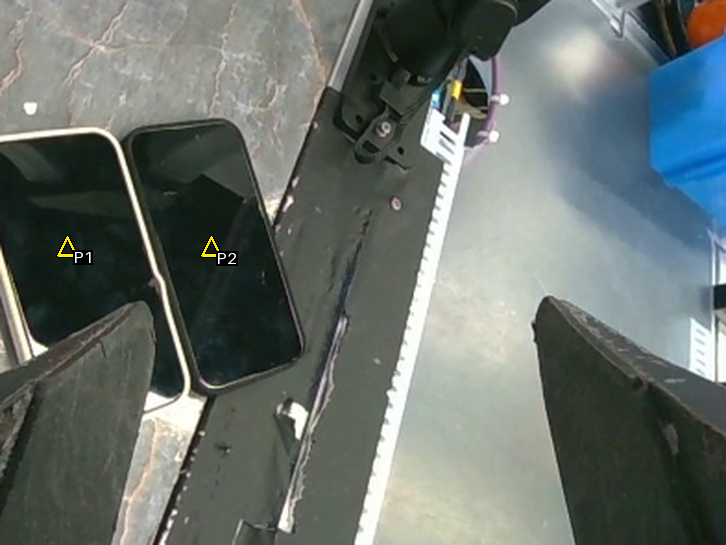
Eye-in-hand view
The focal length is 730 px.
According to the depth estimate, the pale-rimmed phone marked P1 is 350 mm from the camera.
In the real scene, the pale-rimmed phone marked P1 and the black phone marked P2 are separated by 78 mm, point to point.
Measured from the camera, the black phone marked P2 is 400 mm away.
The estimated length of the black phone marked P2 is 147 mm.
